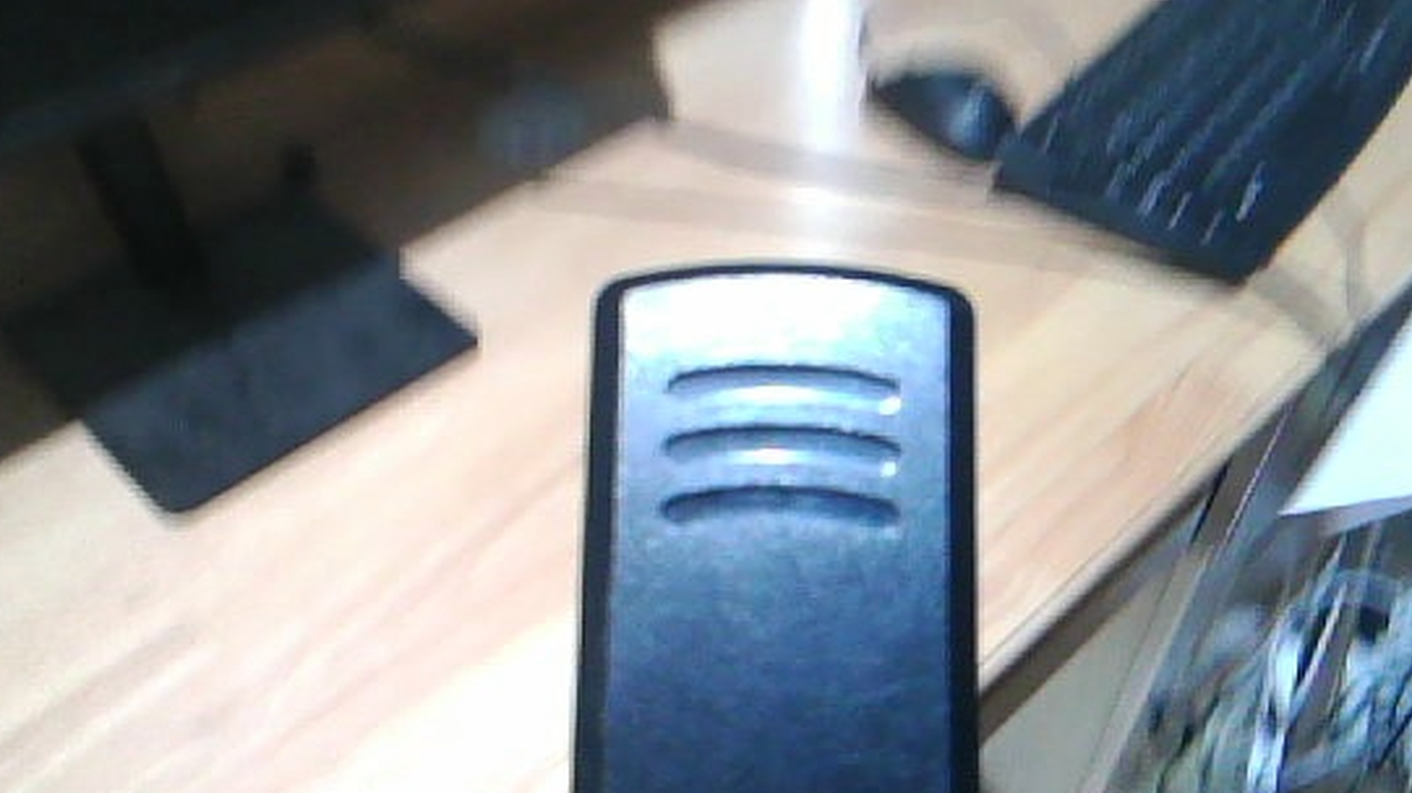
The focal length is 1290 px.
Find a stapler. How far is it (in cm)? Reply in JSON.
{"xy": [773, 705], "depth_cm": 9.6}
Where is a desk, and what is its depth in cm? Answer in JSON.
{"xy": [249, 705], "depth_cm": 51.0}
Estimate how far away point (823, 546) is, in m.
0.101
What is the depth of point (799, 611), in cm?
9.9
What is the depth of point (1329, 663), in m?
1.216
